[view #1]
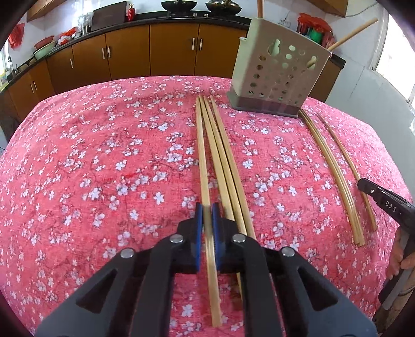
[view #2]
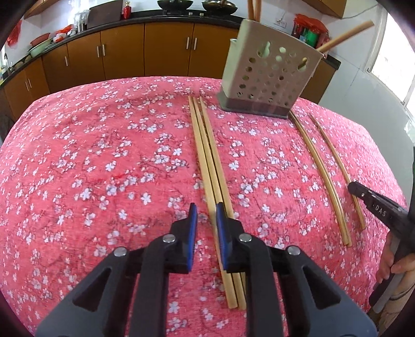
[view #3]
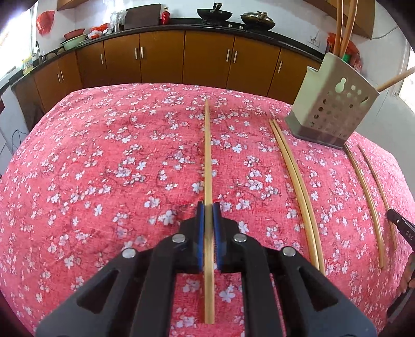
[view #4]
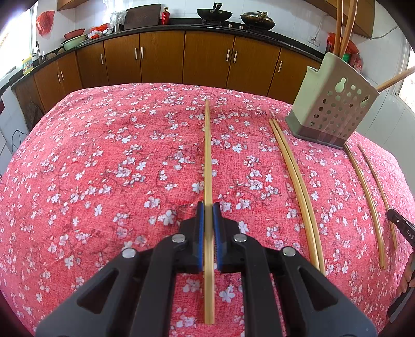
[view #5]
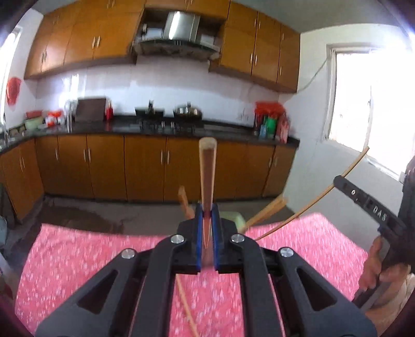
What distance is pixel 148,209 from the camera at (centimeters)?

about 149.6 cm

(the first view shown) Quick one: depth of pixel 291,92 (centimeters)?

about 20.2 cm

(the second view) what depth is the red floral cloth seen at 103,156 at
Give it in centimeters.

about 14.8 cm

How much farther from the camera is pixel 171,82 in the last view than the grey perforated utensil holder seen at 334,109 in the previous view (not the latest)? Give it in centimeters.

147.0 cm

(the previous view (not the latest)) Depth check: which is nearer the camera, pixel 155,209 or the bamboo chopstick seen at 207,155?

pixel 155,209

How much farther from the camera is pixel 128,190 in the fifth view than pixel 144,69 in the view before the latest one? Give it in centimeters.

31.0 cm

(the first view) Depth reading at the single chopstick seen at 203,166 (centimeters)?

about 15.0 cm

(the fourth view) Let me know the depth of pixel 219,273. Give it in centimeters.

about 9.7 cm

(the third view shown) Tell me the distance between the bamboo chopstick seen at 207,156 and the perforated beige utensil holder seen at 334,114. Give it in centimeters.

about 20.5 cm

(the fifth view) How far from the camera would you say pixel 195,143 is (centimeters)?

about 141.6 cm

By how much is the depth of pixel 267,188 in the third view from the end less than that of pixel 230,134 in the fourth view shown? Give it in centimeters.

4.5 cm

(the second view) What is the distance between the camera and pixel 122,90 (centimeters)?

about 23.1 cm

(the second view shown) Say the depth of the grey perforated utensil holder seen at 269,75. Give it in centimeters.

about 18.4 cm

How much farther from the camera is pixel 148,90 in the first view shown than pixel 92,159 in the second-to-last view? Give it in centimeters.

8.9 cm

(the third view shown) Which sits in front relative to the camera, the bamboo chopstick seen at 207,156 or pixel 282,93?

the bamboo chopstick seen at 207,156

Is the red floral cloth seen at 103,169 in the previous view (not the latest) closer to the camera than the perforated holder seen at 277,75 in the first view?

yes

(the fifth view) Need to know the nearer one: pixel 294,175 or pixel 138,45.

pixel 138,45

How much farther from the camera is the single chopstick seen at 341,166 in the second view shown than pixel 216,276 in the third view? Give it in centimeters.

11.5 cm

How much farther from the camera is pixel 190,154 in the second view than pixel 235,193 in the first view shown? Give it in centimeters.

3.3 cm

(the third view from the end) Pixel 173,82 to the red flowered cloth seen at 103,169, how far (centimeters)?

about 132.5 cm

